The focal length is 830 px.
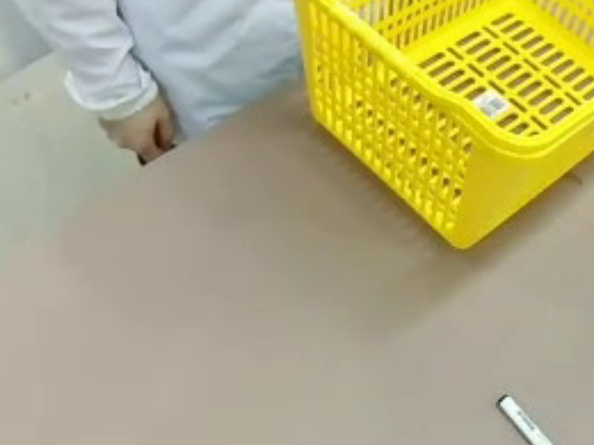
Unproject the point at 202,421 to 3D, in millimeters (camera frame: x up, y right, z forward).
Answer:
(-140, -70, 580)

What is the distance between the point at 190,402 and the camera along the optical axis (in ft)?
1.925

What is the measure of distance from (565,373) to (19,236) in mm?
1372

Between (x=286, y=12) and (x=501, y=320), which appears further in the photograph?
(x=286, y=12)

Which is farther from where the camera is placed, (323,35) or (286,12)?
(286,12)

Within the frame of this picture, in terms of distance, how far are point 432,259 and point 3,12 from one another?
5.961 feet

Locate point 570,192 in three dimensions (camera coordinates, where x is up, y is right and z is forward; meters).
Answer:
(0.029, 0.240, 0.705)

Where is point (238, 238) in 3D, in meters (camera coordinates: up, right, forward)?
(-0.012, -0.047, 0.664)

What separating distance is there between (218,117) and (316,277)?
38.2 centimetres

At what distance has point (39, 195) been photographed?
1778 mm

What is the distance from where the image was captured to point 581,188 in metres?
0.708

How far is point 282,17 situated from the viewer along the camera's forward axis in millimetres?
870

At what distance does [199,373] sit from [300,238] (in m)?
0.139

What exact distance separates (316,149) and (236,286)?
0.149m

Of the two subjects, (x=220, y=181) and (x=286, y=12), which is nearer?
(x=220, y=181)

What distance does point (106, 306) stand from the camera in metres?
0.626

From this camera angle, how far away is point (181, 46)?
2.885 ft

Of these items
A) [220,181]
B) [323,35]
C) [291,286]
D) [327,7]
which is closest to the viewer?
[327,7]

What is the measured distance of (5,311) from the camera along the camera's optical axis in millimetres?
621

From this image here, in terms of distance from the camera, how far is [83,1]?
814 mm

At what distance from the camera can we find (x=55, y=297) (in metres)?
0.629

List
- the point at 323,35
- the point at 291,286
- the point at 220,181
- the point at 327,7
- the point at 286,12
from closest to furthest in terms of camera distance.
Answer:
the point at 327,7, the point at 323,35, the point at 291,286, the point at 220,181, the point at 286,12

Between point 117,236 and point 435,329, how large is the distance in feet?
0.865
